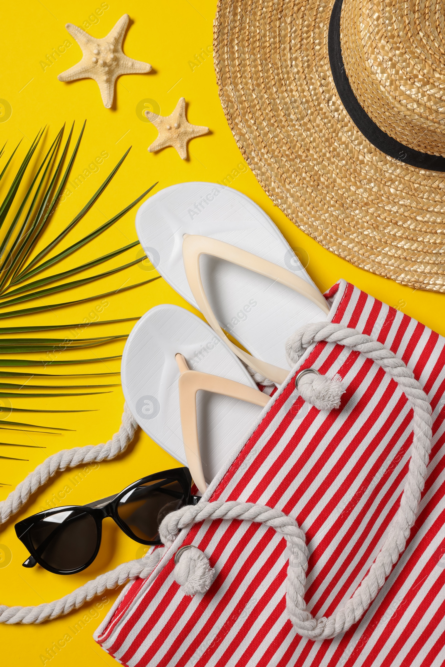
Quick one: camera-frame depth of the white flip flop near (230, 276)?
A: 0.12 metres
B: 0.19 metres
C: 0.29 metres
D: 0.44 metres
D
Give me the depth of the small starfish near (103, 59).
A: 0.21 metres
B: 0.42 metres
B
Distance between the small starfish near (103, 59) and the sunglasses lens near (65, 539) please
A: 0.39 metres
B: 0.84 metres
A
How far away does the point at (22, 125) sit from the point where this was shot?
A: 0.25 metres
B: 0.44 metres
B
